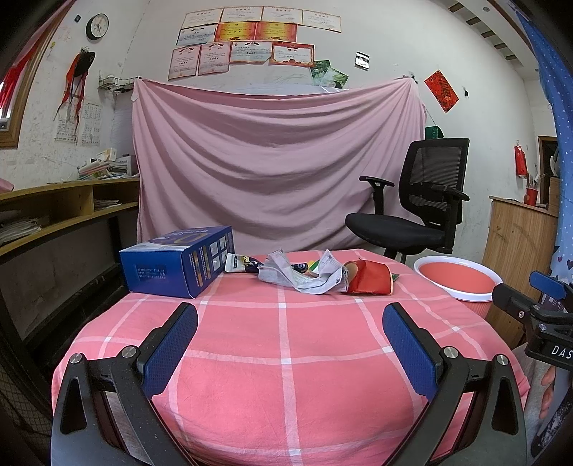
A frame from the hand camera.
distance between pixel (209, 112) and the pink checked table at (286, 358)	126.1 centimeters
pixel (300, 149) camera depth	118.0 centimeters
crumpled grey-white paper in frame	yes
